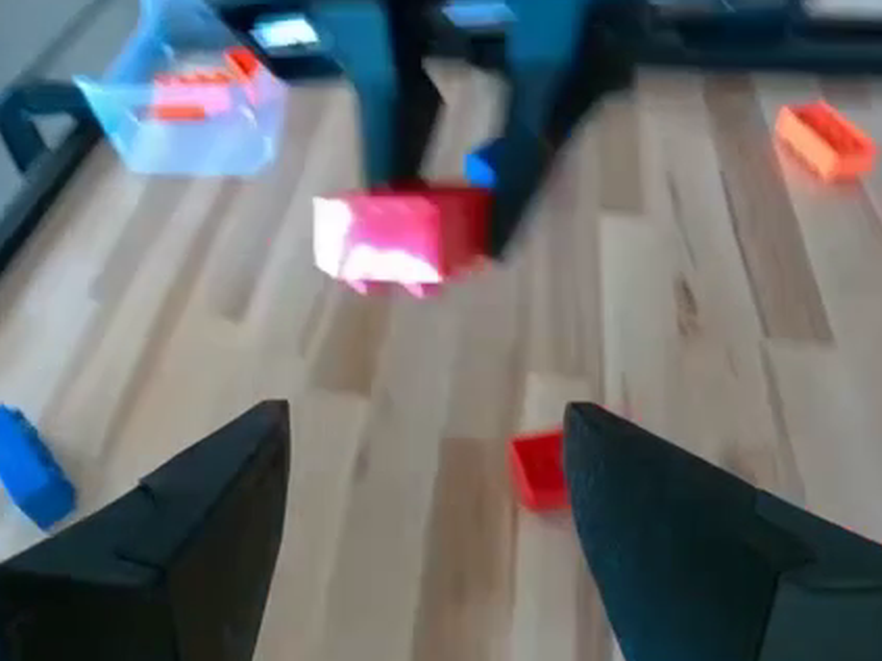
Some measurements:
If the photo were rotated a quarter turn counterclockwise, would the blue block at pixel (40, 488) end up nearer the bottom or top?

Bottom.

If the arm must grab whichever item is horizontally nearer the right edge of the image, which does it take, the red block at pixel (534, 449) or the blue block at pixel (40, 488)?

The red block.

